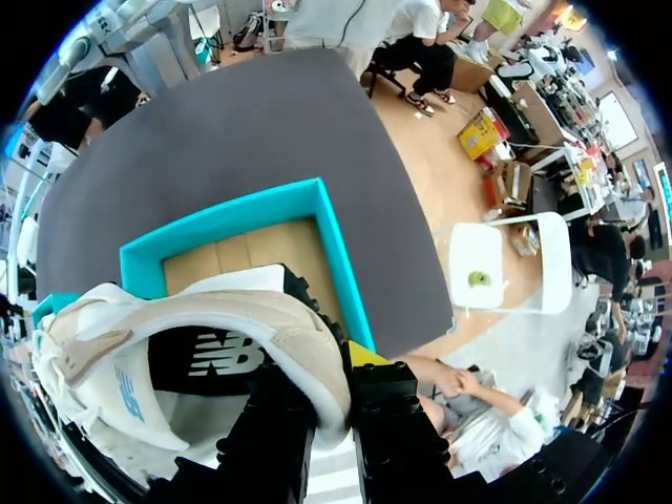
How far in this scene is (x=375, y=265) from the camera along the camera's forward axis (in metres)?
0.44

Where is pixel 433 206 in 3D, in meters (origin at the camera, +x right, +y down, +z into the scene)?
(0.655, -0.337, 1.340)

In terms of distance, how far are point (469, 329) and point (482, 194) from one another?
3.363 feet

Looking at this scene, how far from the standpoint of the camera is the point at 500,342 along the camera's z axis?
51.05 inches

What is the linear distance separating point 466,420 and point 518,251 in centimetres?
144.2

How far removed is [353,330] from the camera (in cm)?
35.0

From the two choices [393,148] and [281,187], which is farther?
[393,148]

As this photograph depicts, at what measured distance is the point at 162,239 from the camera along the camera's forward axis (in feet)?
0.96

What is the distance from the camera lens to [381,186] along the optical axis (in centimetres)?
46.8

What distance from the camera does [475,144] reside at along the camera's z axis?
133.2 cm

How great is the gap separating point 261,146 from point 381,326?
1.557 ft

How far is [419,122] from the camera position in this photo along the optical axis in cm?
143.7

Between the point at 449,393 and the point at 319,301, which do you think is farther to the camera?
the point at 449,393

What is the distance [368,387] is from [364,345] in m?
0.23

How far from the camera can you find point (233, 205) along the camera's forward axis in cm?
28.6

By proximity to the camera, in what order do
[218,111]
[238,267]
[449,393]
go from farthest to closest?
[449,393], [218,111], [238,267]

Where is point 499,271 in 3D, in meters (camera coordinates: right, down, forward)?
(0.798, 0.068, 0.856)
